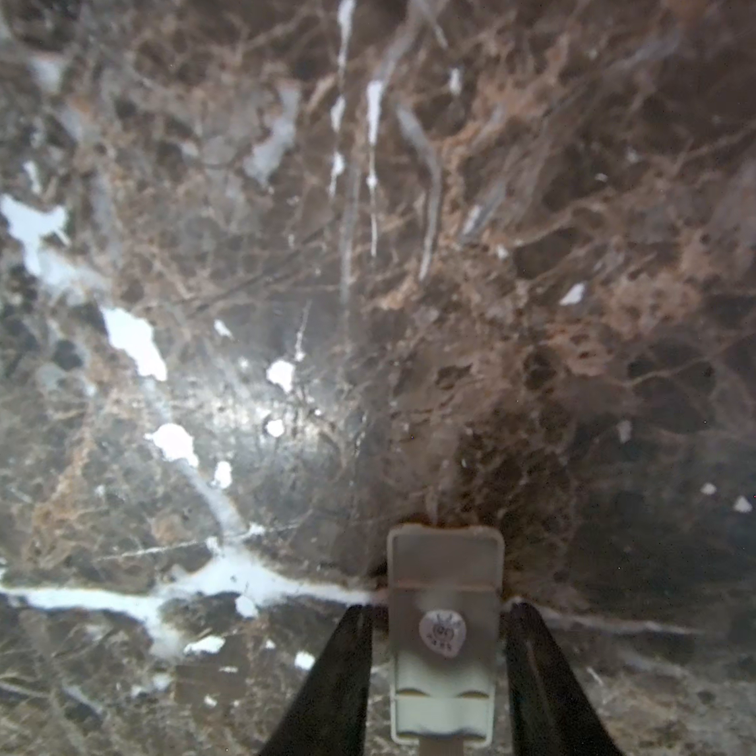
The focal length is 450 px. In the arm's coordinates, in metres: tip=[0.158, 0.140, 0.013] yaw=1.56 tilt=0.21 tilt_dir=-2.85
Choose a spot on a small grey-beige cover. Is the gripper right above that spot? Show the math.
Small grey-beige cover: at (442, 567)
Where the gripper would land: (431, 628)
Offset right in the picture ~ 0.003 m
Offset up in the picture ~ 0.014 m
Picture right, in the arm's axes = (cos(yaw), sin(yaw)) = (cos(1.56), sin(1.56)) = (0.011, 1.000)
Picture up, in the arm's axes = (-sin(yaw), cos(yaw)) = (-1.000, 0.011)
Move = offset right * picture right + offset up * picture up = 0.003 * (0.011, 1.000) + 0.014 * (-1.000, 0.011) = (-0.014, 0.003) m
New position = tip + move = (0.158, 0.140) + (-0.014, 0.003) = (0.144, 0.143) m
Distance to move = sqrt((-0.014)**2 + 0.003**2) = 0.014 m
Lined up (within 0.02 m)? 0.014 < 0.02, so yes
